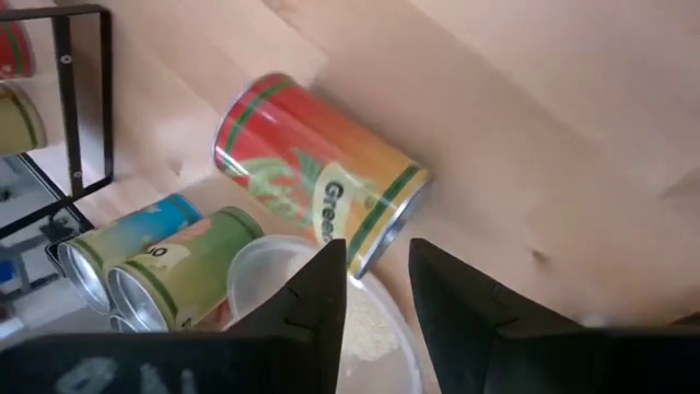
**Question:** To drag the red-and-yellow can at (x=15, y=48) away from the green-banded can at (x=166, y=285), should I pull it leftward in the picture?
**Answer:** yes

**Question:** If this image were projected onto a see-through screen, is the green-banded can at (x=166, y=285) on the left or right for viewers behind the screen?
**Answer:** right

